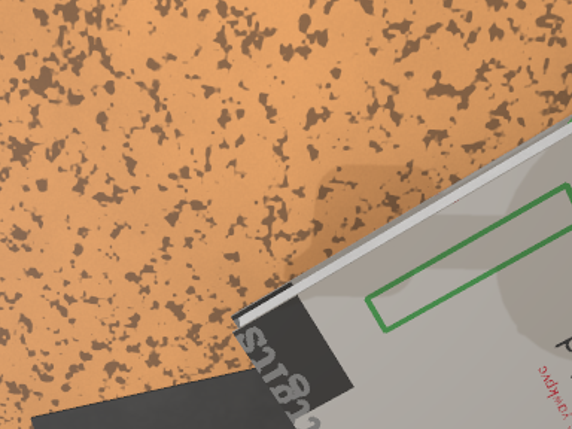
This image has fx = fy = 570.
Depth of the book seen at <536, 356> from the viewer? Give it in inches. No need to be exact.
approximately 7 inches
Distance of the spot at pixel <489, 267> relative to the spot at pixel <124, 328>? Give it in inches. No need to be exact.
approximately 4 inches
Now find how far the spot at pixel <36, 388> is from the book seen at <536, 356>. Give it in inches. No need to be exact.
approximately 6 inches
What's the z-distance of the spot at pixel <79, 203> from the camera? Give it in inches. No need to be exact.
approximately 6 inches
Where along the depth axis is the spot at pixel <124, 328>, counting from the camera? Give it in inches. No need to be exact.
approximately 7 inches
How far is the spot at pixel <36, 388> from me, looking through this camera? Give it in inches. No need to be exact.
approximately 7 inches
